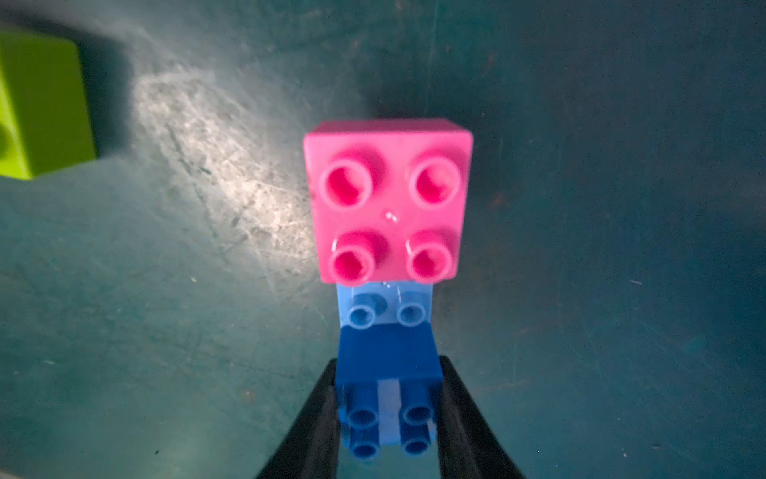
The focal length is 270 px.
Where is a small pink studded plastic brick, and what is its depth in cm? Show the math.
Position in the image: (387, 170)
Endpoints: (312, 204), (465, 200)
Span in pixels = √((465 − 312)² + (204 − 200)²) = 153 px
Real span ≈ 3.5 cm
Distance from the camera = focal length × real span ÷ span in pixels = 270 × 3.5 ÷ 153 = 6.2 cm
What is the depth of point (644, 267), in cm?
11.7
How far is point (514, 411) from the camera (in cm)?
15.4
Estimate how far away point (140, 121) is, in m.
0.082
